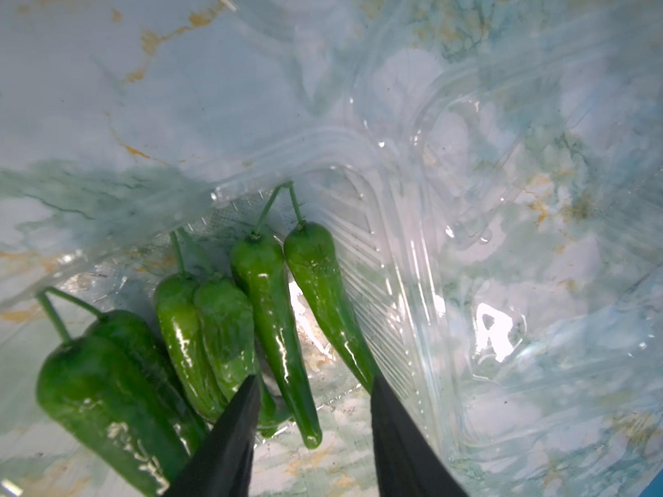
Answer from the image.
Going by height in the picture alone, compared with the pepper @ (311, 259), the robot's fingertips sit lower.
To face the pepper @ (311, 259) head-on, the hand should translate 0 centimetres right and 3 centimetres up.
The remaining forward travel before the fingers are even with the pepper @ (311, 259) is 4 centimetres.
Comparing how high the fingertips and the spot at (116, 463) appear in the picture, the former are higher.
